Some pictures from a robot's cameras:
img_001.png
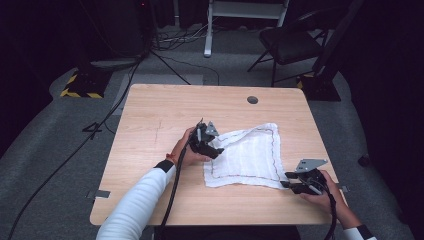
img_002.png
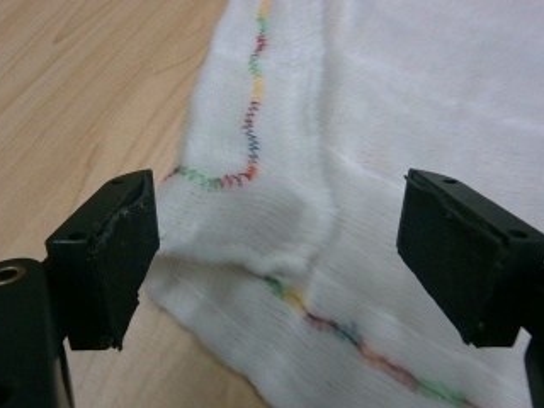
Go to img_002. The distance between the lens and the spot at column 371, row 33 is 0.172 m.
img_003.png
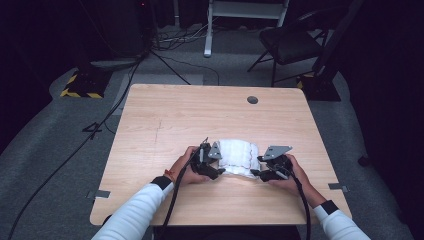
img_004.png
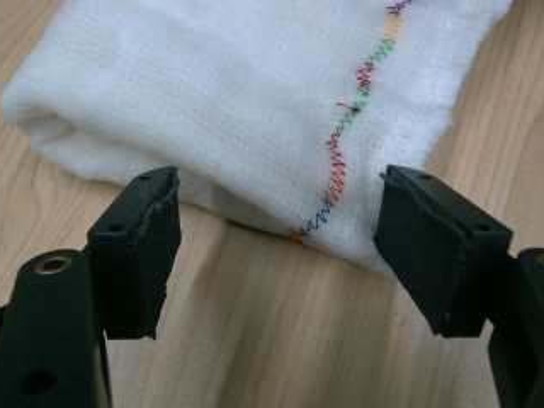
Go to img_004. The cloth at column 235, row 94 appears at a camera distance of 0.103 m.
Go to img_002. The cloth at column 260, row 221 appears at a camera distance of 0.135 m.
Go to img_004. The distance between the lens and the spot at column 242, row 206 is 0.111 m.
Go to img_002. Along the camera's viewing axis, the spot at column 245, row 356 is 0.118 m out.
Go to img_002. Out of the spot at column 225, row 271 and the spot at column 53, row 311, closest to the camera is the spot at column 53, row 311.
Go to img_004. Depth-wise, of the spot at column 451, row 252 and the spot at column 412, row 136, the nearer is the spot at column 451, row 252.
